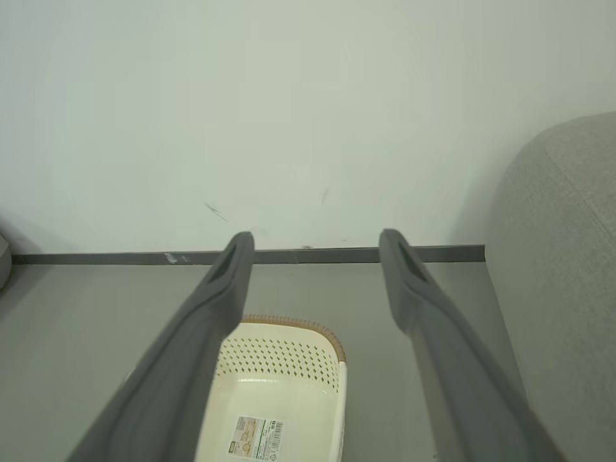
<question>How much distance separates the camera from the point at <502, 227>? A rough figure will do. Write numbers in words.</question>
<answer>forty-four centimetres</answer>
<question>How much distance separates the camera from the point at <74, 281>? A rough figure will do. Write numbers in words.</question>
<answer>ninety centimetres</answer>
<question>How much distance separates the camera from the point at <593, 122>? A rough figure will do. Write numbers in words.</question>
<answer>thirty-six centimetres</answer>
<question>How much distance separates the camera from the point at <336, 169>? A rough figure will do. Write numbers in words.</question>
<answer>fifty-seven centimetres</answer>
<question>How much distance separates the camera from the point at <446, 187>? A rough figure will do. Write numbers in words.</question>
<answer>fifty-five centimetres</answer>
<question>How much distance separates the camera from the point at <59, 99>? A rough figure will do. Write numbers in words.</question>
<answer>fifty-six centimetres</answer>
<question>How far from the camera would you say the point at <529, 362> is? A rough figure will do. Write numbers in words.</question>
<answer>thirty-four centimetres</answer>
